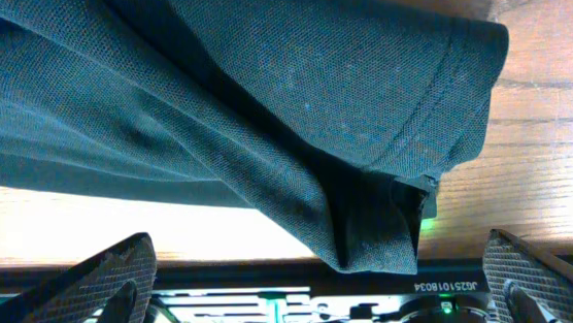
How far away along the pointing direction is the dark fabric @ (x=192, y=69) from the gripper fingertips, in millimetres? 49 mm
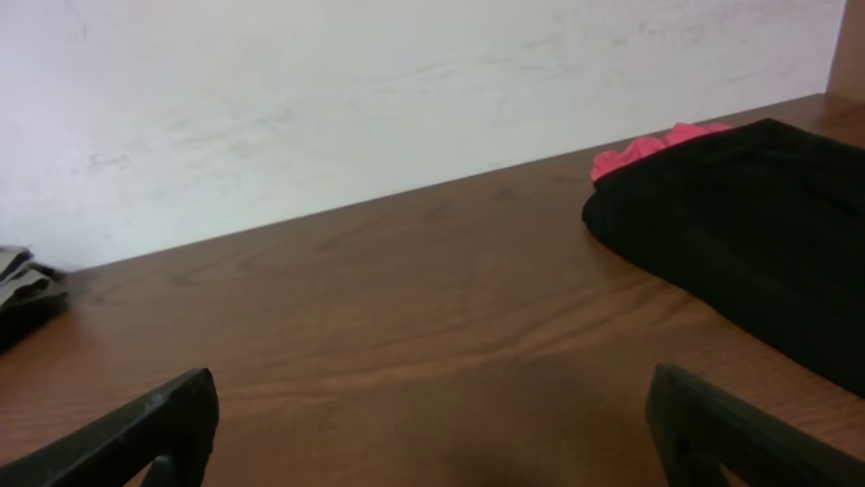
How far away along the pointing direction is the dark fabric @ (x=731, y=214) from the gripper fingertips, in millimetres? 274 mm
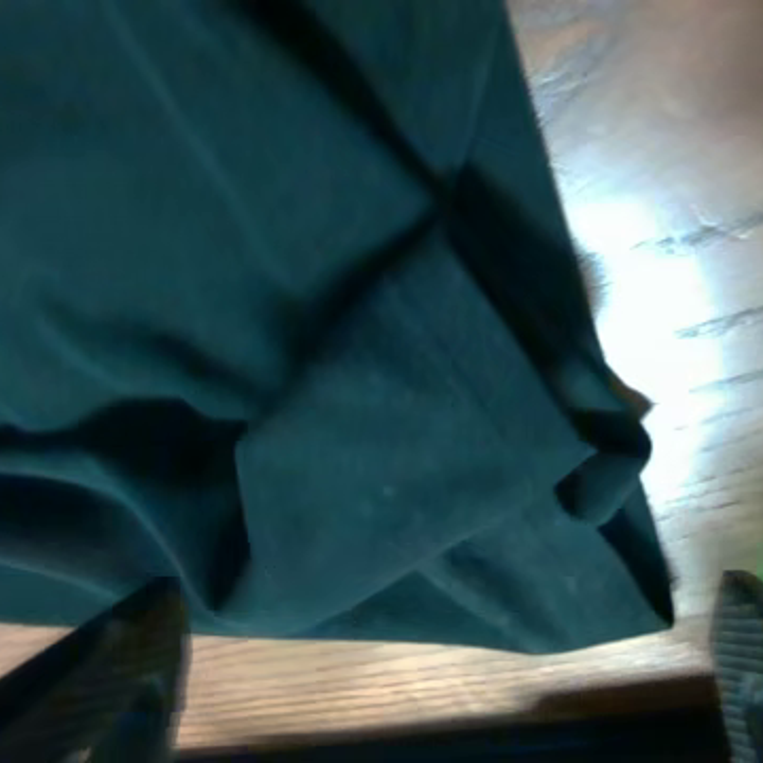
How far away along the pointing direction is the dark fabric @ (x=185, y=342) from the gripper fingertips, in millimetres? 109 mm
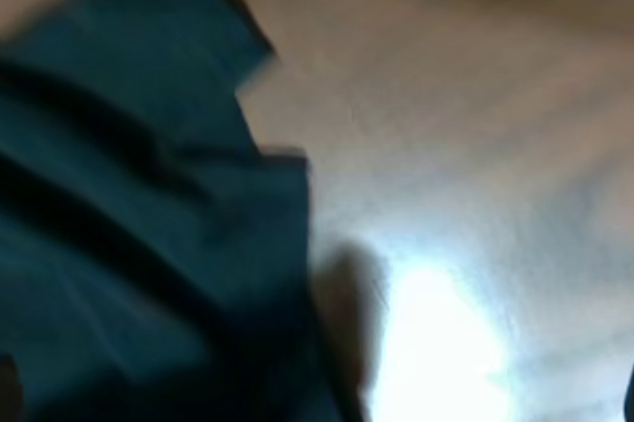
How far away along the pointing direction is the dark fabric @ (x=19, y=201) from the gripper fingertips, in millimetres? 107 mm
